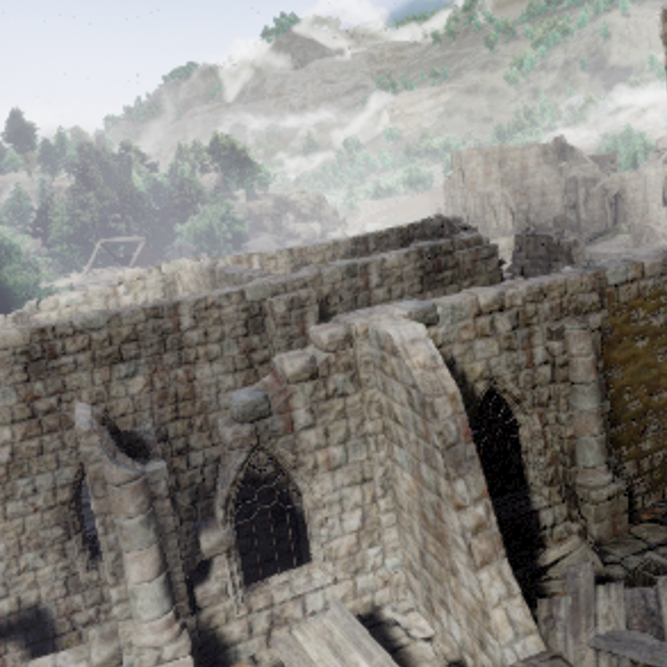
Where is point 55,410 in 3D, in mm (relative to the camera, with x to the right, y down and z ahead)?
(-6146, 1673, 16435)

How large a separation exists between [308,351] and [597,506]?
7473 mm

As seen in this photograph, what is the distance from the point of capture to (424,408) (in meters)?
12.7

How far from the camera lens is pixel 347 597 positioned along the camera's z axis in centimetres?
1543

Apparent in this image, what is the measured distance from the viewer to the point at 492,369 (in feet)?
52.4

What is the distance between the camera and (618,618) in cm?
1187

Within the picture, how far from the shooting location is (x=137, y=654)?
523 inches

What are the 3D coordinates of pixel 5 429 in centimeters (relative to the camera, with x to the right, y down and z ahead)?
(-708, 203, 1609)

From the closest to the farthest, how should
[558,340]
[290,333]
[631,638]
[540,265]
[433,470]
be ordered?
1. [631,638]
2. [433,470]
3. [558,340]
4. [290,333]
5. [540,265]

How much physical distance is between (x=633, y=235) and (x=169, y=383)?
6578cm

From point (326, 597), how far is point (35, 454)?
23.2 ft

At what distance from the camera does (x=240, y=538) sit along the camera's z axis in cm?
1855

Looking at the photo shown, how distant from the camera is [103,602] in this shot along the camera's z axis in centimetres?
1734

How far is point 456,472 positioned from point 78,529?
30.3 ft

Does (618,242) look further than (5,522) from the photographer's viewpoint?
Yes

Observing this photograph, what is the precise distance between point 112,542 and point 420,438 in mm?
5763

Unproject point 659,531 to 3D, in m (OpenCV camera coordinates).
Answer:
(7.44, 4.48, 16.81)

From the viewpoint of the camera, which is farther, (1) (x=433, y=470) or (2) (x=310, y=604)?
(2) (x=310, y=604)

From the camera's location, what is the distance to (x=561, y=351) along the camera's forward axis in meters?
16.2

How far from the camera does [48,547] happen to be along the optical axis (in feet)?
54.9

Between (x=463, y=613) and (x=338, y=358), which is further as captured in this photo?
(x=338, y=358)

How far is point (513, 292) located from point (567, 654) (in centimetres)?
725

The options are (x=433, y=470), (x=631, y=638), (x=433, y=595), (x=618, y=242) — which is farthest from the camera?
(x=618, y=242)
